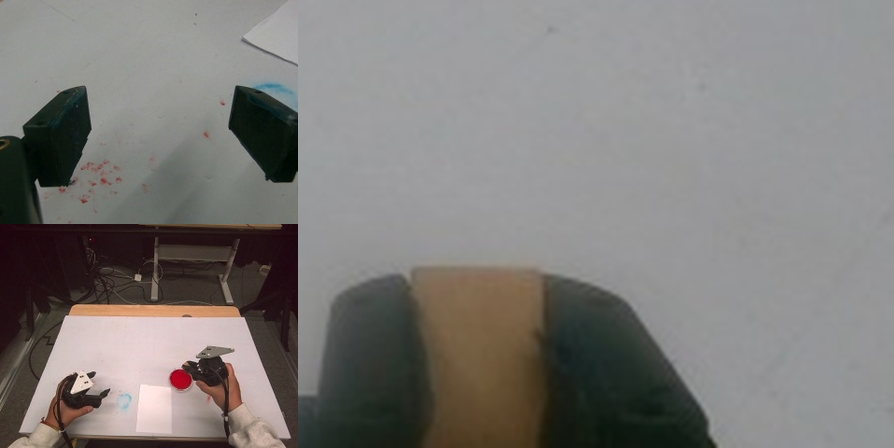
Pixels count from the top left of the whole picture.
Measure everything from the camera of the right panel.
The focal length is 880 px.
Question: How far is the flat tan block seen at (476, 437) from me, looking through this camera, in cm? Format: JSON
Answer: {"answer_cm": 9.4}

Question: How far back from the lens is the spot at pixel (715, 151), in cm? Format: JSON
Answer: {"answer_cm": 28.1}

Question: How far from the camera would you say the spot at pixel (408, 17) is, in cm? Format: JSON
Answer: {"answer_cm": 29.6}

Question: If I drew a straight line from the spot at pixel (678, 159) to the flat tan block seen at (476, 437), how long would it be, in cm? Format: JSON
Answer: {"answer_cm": 19.0}

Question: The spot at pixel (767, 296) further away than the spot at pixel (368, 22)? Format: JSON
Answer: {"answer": false}

